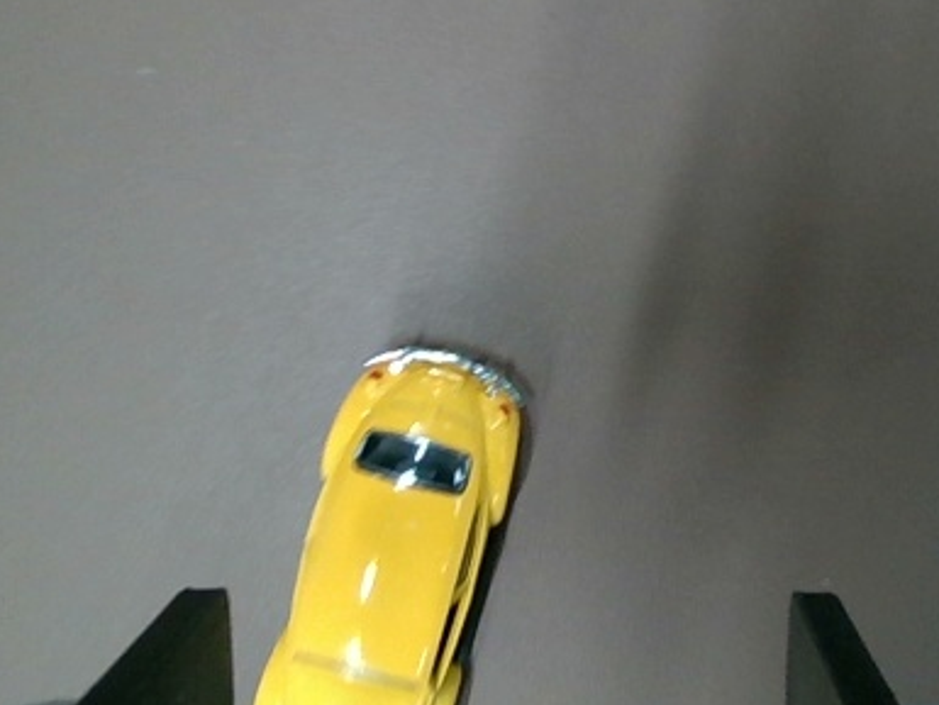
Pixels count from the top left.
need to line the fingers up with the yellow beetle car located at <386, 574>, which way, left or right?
left
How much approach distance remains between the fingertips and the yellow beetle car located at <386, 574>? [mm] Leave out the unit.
44
